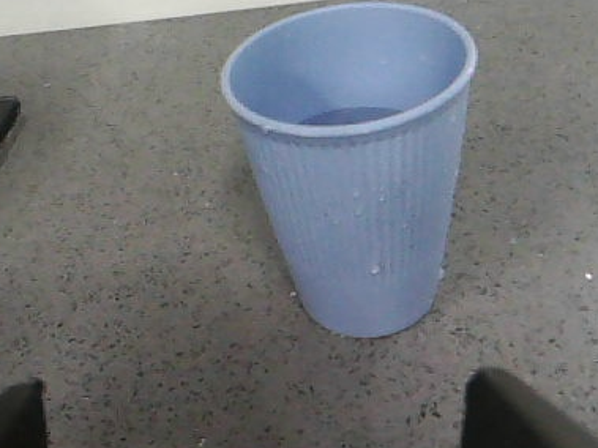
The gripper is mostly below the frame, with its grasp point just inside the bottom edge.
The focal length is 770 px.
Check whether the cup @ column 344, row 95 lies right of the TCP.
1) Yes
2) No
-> 1
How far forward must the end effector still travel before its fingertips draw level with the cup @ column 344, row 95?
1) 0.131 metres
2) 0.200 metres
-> 2
